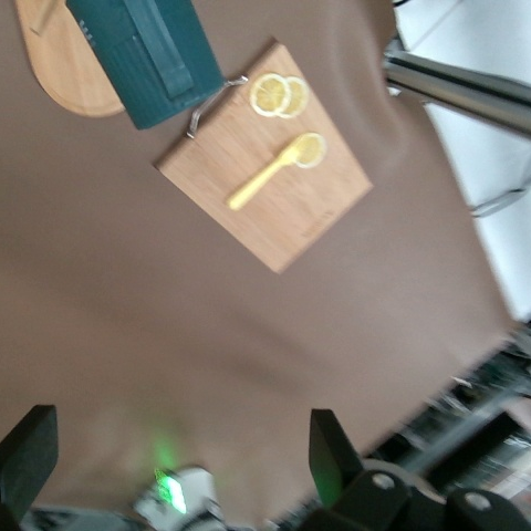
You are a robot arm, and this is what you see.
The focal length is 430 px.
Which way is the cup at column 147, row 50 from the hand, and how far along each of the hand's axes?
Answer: left by 3.0 cm, up by 19.0 cm, forward by 12.0 cm
